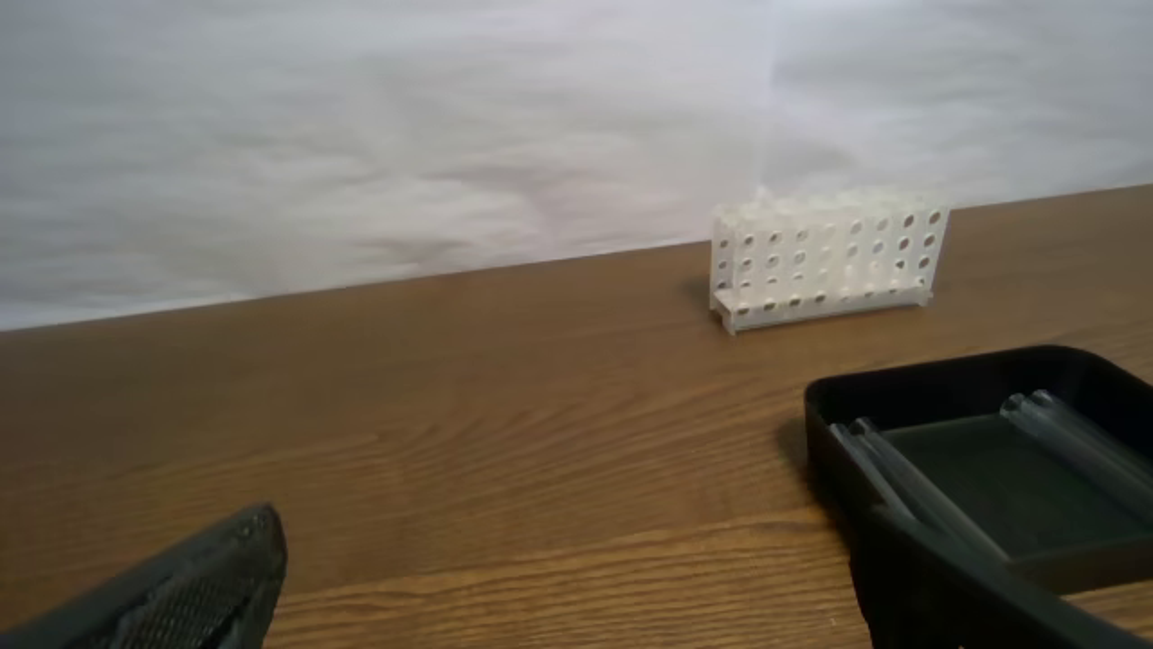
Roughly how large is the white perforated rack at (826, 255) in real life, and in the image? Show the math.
Physical span ≈ 18.9 cm
Edges: (712, 270), (942, 236)
Span in the image = √((942 - 712)² + (270 - 236)²) = 232 px
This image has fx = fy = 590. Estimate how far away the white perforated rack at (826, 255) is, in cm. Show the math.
Distance = focal length · physical span / span in the image = 590 · 18.9 / 232 = 48.1 cm
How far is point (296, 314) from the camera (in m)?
0.57
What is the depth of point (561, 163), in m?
0.59
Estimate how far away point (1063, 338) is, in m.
0.43
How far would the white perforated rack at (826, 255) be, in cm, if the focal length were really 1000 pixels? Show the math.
Distance = focal length · physical span / span in the image = 1000 · 18.9 / 232 = 81.5 cm
